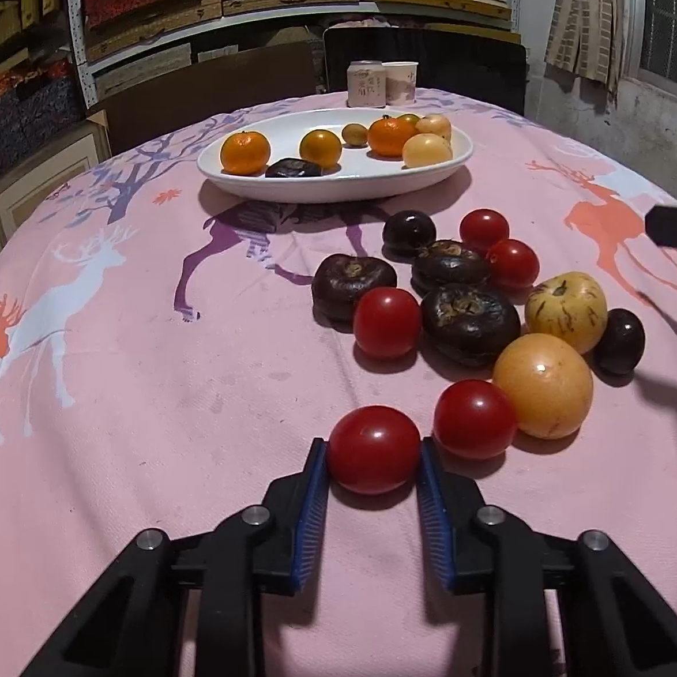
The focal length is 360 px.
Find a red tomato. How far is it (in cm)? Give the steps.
Position in the image: (375, 444)
Endpoints: (328, 446), (419, 454)
Span in the image = sqrt((419 - 328)^2 + (454 - 446)^2) = 91 px
True span: about 2.9 cm
Distance from the camera = focal length * true span / span in the image = 360 * 2.9 / 91 = 11.5 cm
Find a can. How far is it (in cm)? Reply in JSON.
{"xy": [365, 74], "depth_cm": 43.8}
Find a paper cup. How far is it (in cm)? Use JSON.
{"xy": [400, 74], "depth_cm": 46.4}
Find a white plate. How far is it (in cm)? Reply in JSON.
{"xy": [336, 186], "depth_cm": 20.9}
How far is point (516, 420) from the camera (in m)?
0.117
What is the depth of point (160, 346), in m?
0.164
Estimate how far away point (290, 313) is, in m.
0.178
